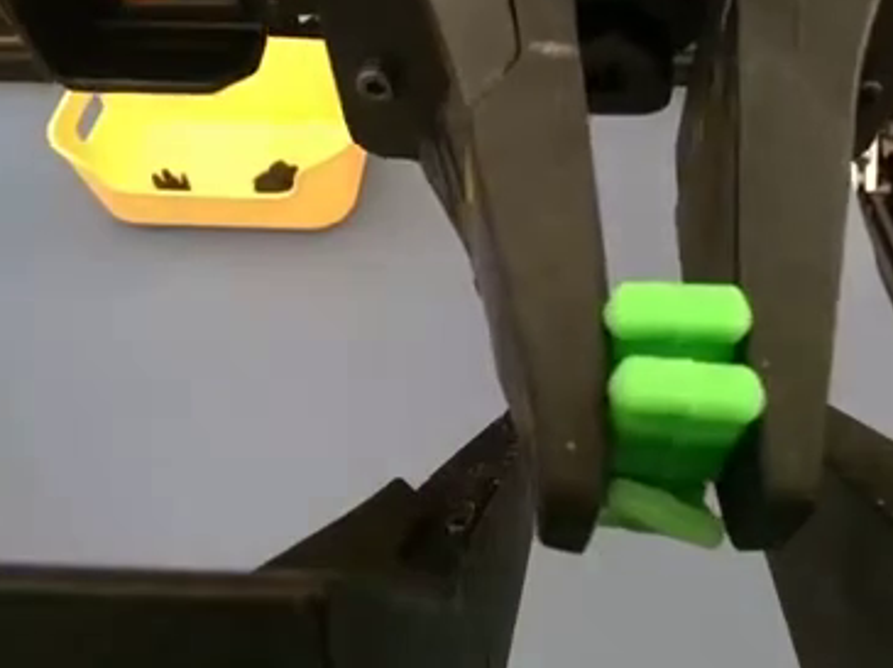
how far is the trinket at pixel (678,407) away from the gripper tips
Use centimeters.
around 5.0cm
